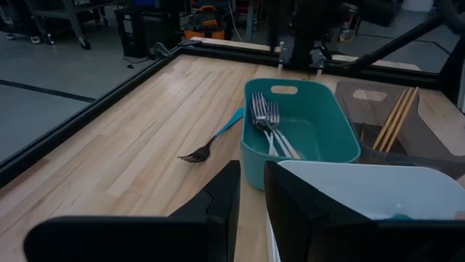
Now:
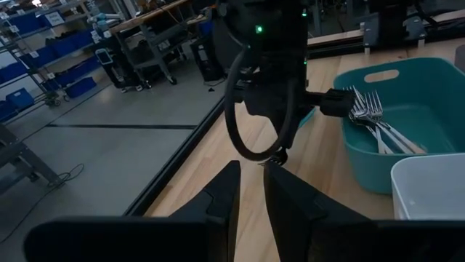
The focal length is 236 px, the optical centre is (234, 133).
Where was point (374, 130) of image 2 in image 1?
[269, 135]
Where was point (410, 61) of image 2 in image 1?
[307, 83]
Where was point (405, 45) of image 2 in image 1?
[308, 70]
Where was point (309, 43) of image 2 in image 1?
[236, 45]
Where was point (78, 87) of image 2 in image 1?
out of view
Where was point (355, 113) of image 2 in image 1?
[258, 117]
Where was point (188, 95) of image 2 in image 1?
[101, 66]
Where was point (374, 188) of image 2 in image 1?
[257, 185]
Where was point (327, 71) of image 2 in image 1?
[244, 75]
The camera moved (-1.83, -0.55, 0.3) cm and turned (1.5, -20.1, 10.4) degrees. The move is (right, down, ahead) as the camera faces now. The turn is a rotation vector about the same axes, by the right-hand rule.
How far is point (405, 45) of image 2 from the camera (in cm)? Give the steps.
Match in image 1: (308, 70)
Lens distortion: small
With the camera's turn undone = (308, 70) rotated by (-1.5, 20.1, -10.4) degrees = (398, 42)
Disparity in x = 398 - 405 = -7 px, too small to triangulate
Depth: about 55.0 cm
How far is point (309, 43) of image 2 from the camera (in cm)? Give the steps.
Match in image 1: (236, 45)
Lens distortion: small
With the camera's turn undone = (236, 45) rotated by (-1.5, 20.1, -10.4) degrees = (305, 41)
Disparity in x = 305 - 309 = -4 px, too small to triangulate
Depth: about 74.6 cm
